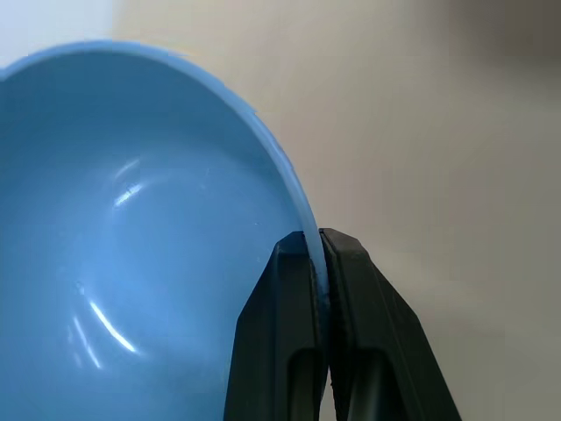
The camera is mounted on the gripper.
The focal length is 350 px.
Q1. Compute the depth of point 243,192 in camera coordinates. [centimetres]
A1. Relative to the camera, point 243,192 sits at a depth of 11.5 centimetres.

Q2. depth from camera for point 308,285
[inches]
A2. Relative to the camera, point 308,285 sits at a depth of 2.7 inches.

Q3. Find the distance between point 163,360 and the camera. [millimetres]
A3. Point 163,360 sits 135 millimetres from the camera.

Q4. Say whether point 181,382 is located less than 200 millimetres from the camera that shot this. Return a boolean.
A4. true

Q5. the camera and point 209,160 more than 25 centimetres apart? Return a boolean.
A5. false

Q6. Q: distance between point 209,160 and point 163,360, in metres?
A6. The estimated distance from point 163,360 to point 209,160 is 0.081 metres.

